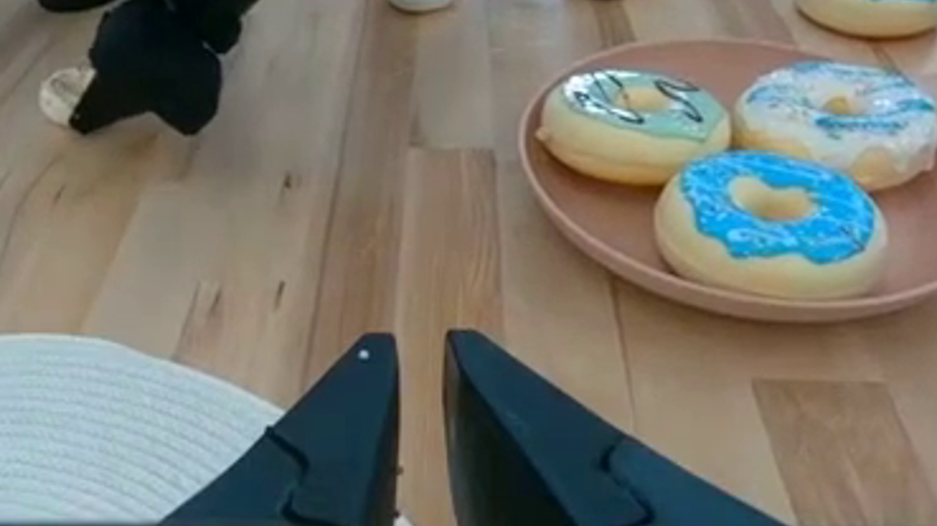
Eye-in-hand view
[request] With y measured upward from the image's bottom edge, which of the blue donut @ x=829, y=237 or the small cream donut @ x=631, y=120 comes first when sorting by y descending?
[reply] the small cream donut
[request] Answer true or false: the blue donut @ x=829, y=237 is to the right of the small cream donut @ x=631, y=120.
[reply] true
[request] Were the wrist camera rolled upside down about its lens axis, would the small cream donut @ x=631, y=120 show up to the left or right of the blue donut @ x=829, y=237?
[reply] right
[request] If the image is read out row by row starting from the top, is the blue donut @ x=829, y=237 reached before the small cream donut @ x=631, y=120?
[reply] no
